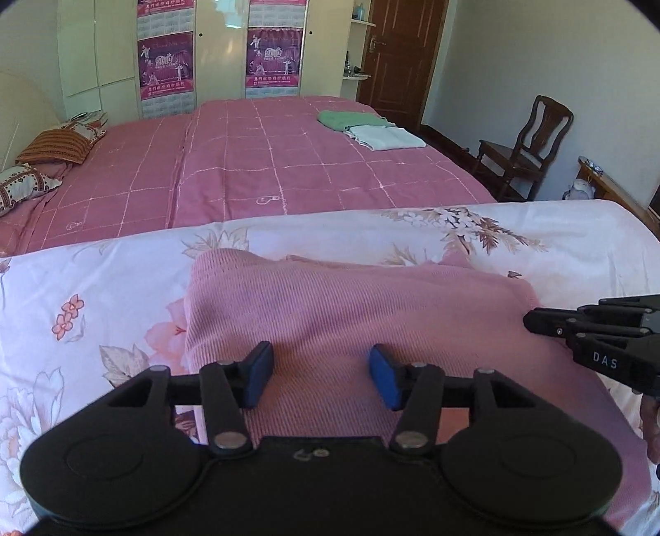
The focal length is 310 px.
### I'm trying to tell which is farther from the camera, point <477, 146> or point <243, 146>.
The more distant is point <477, 146>.

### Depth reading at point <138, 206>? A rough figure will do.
It's 741 mm away.

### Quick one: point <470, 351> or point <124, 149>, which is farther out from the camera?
It would be point <124, 149>.

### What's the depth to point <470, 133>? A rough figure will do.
It's 2425 mm away.

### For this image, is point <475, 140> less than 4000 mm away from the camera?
Yes

